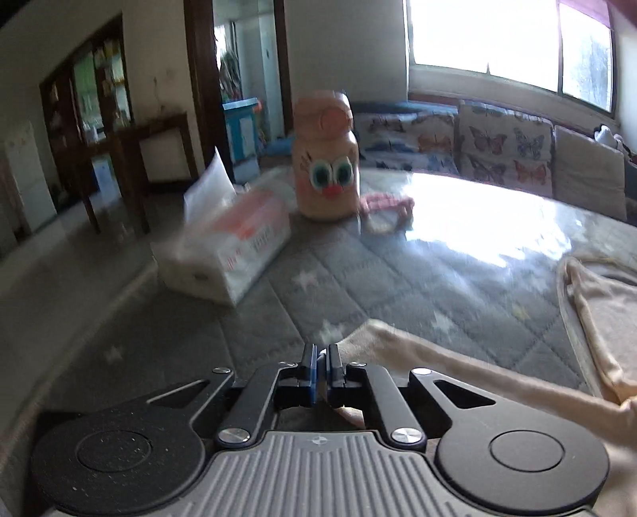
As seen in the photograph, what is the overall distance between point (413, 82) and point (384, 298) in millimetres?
2429

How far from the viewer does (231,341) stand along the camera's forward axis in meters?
0.22

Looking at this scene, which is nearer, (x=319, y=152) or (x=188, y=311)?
(x=188, y=311)

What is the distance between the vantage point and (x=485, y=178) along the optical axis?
1.41 metres

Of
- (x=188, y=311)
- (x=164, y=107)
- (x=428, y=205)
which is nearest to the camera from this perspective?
(x=188, y=311)

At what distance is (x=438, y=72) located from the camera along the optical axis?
182.4 centimetres

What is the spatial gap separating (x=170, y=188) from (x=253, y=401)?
3002 mm

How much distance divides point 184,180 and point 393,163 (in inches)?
77.17

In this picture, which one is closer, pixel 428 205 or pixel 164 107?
pixel 428 205

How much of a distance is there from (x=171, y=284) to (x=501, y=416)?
28.4 centimetres

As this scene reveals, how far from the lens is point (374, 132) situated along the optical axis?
5.009 feet

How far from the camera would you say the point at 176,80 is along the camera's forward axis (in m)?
1.84

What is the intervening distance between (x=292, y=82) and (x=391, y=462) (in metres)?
2.17

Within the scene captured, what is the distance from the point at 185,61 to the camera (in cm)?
172.7

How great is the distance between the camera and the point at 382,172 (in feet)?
1.66

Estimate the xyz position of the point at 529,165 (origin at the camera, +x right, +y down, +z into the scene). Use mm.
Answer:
(1185, -653, 1295)

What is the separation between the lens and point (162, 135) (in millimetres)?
2174

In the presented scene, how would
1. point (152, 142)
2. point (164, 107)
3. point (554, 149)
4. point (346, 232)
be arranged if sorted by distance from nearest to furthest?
1. point (346, 232)
2. point (554, 149)
3. point (164, 107)
4. point (152, 142)

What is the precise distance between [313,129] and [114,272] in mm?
1878

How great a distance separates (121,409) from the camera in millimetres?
62

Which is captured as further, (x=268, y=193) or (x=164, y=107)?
(x=164, y=107)

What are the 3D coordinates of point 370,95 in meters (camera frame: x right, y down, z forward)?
(0.310, -1.181, 1.624)

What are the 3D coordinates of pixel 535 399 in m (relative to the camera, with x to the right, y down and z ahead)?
(0.142, 0.080, 0.147)
